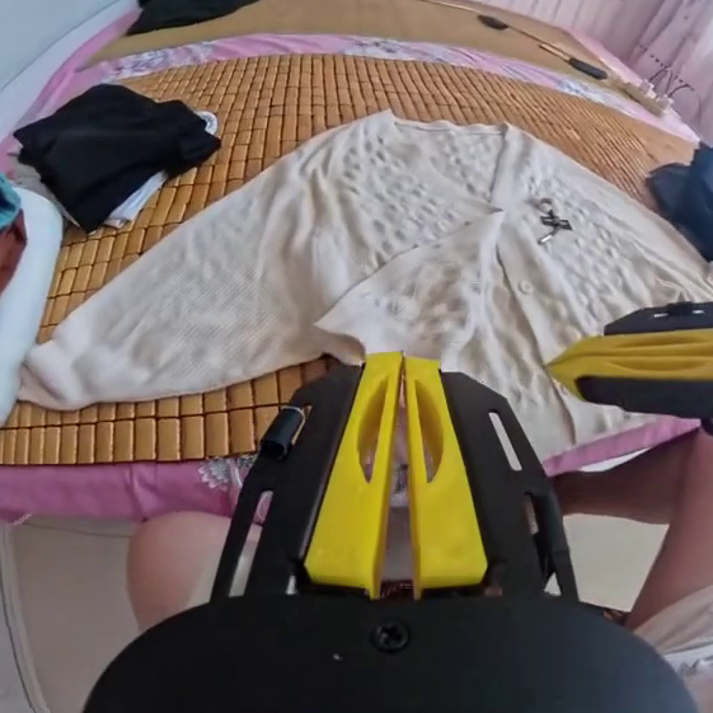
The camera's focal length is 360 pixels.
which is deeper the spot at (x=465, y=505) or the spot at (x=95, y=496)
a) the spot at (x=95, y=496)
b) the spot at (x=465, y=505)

a)

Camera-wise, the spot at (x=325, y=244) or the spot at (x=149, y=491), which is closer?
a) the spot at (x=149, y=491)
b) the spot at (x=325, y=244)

a)

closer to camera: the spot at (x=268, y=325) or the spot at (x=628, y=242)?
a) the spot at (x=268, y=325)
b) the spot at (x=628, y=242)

a)

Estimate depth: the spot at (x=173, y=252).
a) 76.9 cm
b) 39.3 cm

b)

